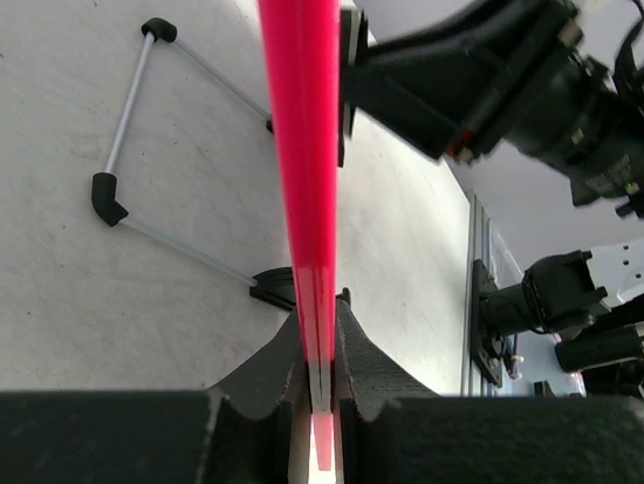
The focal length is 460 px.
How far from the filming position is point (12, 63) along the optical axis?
8.24 inches

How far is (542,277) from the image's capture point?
564 millimetres

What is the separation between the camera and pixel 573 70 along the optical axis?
25.4cm

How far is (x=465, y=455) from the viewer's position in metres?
0.030

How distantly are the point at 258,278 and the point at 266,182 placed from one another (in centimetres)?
8.1

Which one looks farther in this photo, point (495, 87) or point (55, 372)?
point (495, 87)

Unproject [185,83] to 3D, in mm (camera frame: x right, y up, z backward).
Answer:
(-88, 102, -300)

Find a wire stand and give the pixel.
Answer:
(127,123)

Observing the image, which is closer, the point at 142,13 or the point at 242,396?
the point at 242,396

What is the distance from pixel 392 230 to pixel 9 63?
360mm

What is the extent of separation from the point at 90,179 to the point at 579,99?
10.38 inches

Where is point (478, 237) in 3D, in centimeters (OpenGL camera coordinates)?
(26.2, 0.8, -76.7)

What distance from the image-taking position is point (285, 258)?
318 millimetres

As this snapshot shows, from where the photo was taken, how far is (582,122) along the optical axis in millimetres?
263

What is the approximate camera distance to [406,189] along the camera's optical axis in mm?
577

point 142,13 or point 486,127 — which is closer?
point 486,127

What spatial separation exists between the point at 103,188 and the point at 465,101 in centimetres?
19.6

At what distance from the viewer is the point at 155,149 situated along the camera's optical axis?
10.19 inches
